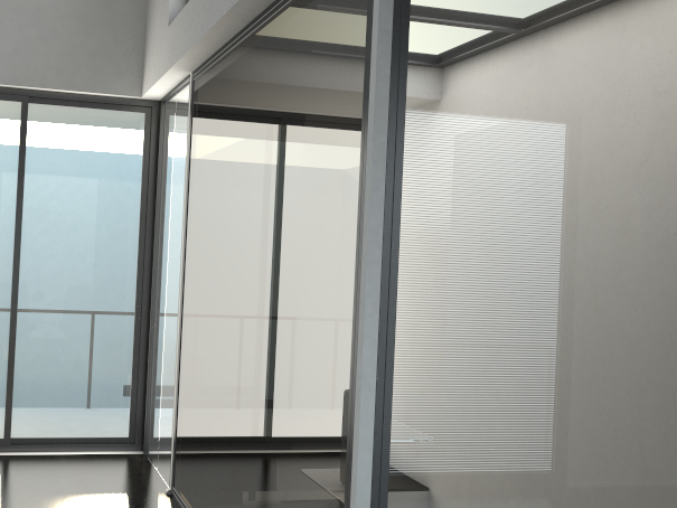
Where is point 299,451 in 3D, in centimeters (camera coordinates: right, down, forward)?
(-15, 75, 379)

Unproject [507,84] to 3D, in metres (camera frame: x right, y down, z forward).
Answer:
(0.56, -0.57, 3.35)

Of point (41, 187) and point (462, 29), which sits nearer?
point (462, 29)

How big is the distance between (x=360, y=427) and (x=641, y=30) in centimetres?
170

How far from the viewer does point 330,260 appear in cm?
355

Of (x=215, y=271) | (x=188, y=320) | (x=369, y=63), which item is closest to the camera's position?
(x=369, y=63)

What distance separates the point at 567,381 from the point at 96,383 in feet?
15.9

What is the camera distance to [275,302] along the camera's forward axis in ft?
13.8

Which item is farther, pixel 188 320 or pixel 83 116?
pixel 83 116

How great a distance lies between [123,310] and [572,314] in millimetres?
4779

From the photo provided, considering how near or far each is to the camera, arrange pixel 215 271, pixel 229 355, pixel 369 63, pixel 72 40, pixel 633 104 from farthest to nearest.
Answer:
pixel 72 40
pixel 215 271
pixel 229 355
pixel 633 104
pixel 369 63

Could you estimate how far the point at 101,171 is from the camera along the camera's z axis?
7.47 metres

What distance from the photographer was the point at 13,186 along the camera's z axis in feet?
23.7

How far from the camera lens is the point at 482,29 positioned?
3.32m

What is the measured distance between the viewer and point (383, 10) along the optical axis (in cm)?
320

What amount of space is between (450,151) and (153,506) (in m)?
3.60

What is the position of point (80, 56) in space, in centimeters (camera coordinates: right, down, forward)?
(-193, -147, 729)

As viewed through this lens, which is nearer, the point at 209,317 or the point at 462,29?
the point at 462,29

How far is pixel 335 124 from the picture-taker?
357cm

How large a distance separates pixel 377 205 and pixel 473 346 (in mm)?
576

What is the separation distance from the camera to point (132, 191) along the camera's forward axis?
755 centimetres

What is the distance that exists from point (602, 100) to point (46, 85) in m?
4.88

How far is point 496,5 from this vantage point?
3337mm
